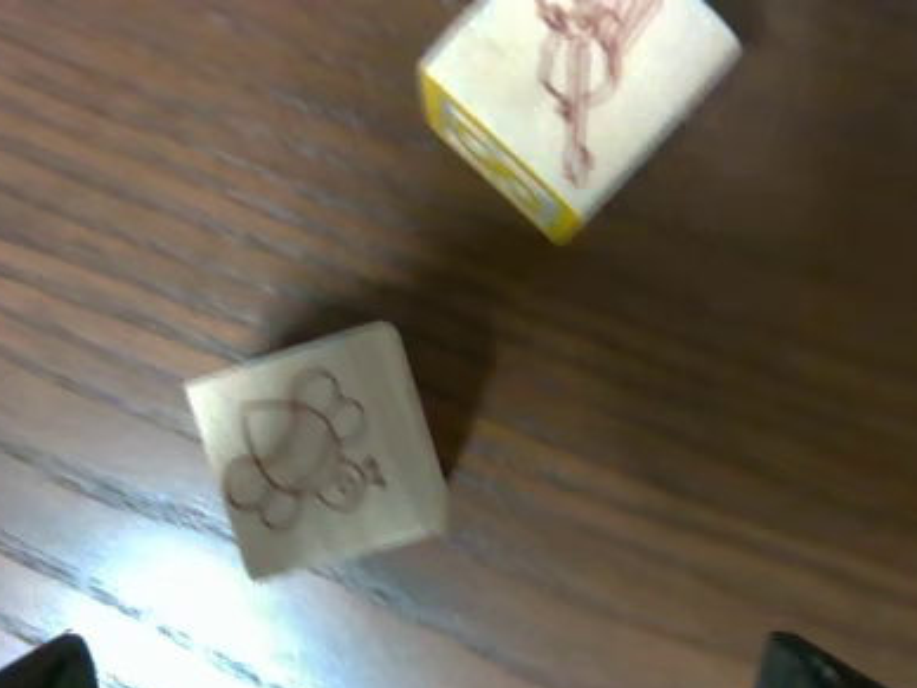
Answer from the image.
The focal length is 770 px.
| grip width for the pale engraved cube @ [315, 450] | 3.1 centimeters |
| distance from camera to the yellow-edged cube @ [575, 95] | 10.0 centimeters |
